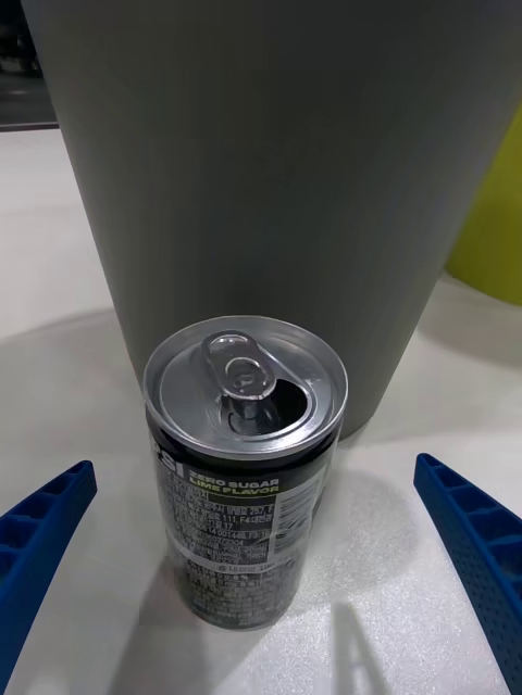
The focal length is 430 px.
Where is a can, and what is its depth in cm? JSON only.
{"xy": [244, 440], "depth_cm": 9.6}
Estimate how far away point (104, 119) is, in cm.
12.4
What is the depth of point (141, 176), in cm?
13.1
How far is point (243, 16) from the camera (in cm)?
9.5
